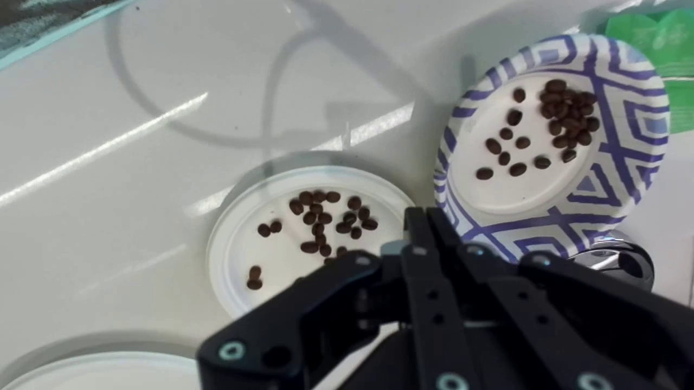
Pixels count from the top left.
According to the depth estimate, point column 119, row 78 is 210 mm from the camera.
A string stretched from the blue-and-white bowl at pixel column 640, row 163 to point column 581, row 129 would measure 39 mm.
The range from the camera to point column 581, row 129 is 260 mm.
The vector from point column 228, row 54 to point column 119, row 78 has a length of 58 mm.
